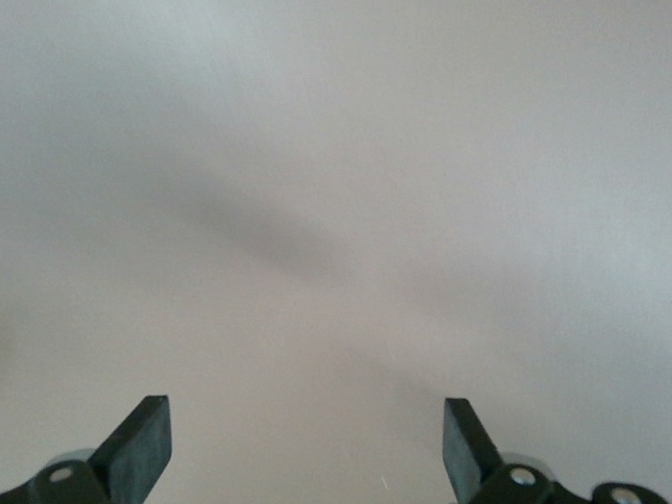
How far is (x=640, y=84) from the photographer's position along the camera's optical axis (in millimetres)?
262

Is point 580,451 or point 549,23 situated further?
point 580,451

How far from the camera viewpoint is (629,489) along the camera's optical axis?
98 mm

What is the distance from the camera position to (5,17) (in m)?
0.294

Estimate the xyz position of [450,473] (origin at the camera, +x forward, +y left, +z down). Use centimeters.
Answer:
(14.1, -3.5, 6.7)

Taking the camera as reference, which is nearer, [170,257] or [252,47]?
[252,47]

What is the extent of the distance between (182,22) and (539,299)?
0.281m

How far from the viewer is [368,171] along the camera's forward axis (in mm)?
288

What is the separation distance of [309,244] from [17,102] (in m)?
0.216

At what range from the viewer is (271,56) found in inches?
11.06

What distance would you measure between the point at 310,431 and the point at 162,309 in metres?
0.134

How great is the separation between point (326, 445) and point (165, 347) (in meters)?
0.132

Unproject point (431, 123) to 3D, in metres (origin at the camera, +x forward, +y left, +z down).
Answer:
(0.279, -0.058, -0.077)

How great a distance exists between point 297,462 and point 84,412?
0.163 metres

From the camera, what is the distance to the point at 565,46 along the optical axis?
0.862 feet

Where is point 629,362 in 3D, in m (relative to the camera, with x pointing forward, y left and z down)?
(0.293, -0.186, 0.070)

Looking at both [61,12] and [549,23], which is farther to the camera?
[61,12]

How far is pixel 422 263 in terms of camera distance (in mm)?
295

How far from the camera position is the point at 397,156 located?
284mm

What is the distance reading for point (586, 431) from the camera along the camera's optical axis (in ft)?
1.000

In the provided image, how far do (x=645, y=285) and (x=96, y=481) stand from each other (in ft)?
0.998
